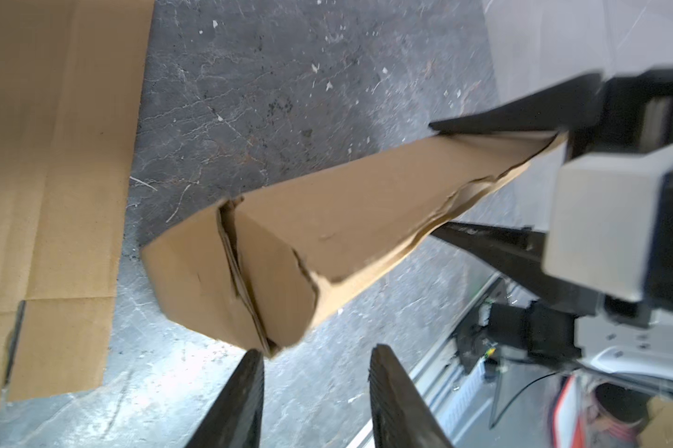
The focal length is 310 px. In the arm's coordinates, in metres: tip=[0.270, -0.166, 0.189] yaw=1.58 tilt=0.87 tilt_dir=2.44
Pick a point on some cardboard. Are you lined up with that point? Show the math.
Cardboard: at (12, 12)
Going straight down, the gripper lands at: (315, 369)
Offset right in the image ≈ -0.098 m
Offset up in the image ≈ 0.165 m
Image right, in the arm's axes = (cos(yaw), sin(yaw)) = (cos(1.58), sin(1.58)) = (-0.009, 1.000)
Image up, in the arm's axes = (-sin(yaw), cos(yaw)) = (-1.000, -0.009)
Move = offset right · image right + offset up · image up = -0.098 · (-0.009, 1.000) + 0.165 · (-1.000, -0.009) = (-0.164, -0.099) m
Goal = tip + move = (0.270, -0.166) + (-0.164, -0.099) = (0.106, -0.265) m
Distance to move = √((-0.164)² + (-0.099)²) = 0.192 m
Lined up (within 0.02 m)? 0.192 ≥ 0.02, so no
